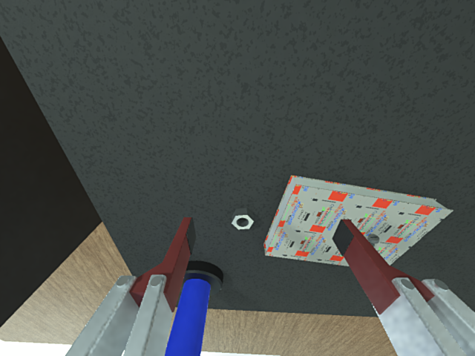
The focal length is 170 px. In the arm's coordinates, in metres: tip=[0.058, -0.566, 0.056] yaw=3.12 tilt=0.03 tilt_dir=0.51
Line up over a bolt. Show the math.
Bolt: pixel (373, 239)
Going straight down, the gripper lands at: (256, 169)
Error right in the image ~ 0.149 m
Error up in the image ~ -0.080 m
Image right, in the arm's axes = (cos(yaw), sin(yaw)) = (cos(3.12), sin(3.12)) = (-1.000, 0.022)
Image up, in the arm's axes = (-sin(yaw), cos(yaw)) = (-0.022, -1.000)
Move = error right * image right + error up * image up = 0.149 * (-1.000, 0.022) + (-0.080) * (-0.022, -1.000) = (-0.147, 0.083) m
Target = tip + move = (0.058, -0.566) + (-0.147, 0.083) = (-0.089, -0.483) m
Distance to move = sqrt((-0.147)**2 + 0.083**2) = 0.169 m
Lined up before moving (within 0.02 m)? 0.169 >= 0.02, so no
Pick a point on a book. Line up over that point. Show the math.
Book: pixel (335, 201)
Going straight down, the gripper lands at: (256, 169)
Error right in the image ~ 0.090 m
Error up in the image ~ -0.028 m
Image right, in the arm's axes = (cos(yaw), sin(yaw)) = (cos(3.12), sin(3.12)) = (-1.000, 0.022)
Image up, in the arm's axes = (-sin(yaw), cos(yaw)) = (-0.022, -1.000)
Move = error right * image right + error up * image up = 0.090 * (-1.000, 0.022) + (-0.028) * (-0.022, -1.000) = (-0.089, 0.030) m
Target = tip + move = (0.058, -0.566) + (-0.089, 0.030) = (-0.031, -0.536) m
Distance to move = sqrt((-0.089)**2 + 0.030**2) = 0.094 m
Lined up before moving (within 0.02 m)? 0.094 >= 0.02, so no
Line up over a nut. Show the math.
Nut: pixel (242, 222)
Going straight down, the gripper lands at: (256, 169)
Error right in the image ~ -0.015 m
Error up in the image ~ -0.081 m
Image right, in the arm's axes = (cos(yaw), sin(yaw)) = (cos(3.12), sin(3.12)) = (-1.000, 0.022)
Image up, in the arm's axes = (-sin(yaw), cos(yaw)) = (-0.022, -1.000)
Move = error right * image right + error up * image up = -0.015 * (-1.000, 0.022) + (-0.081) * (-0.022, -1.000) = (0.017, 0.081) m
Target = tip + move = (0.058, -0.566) + (0.017, 0.081) = (0.075, -0.485) m
Distance to move = sqrt(0.017**2 + 0.081**2) = 0.083 m
Lined up before moving (within 0.02 m)? 0.083 >= 0.02, so no
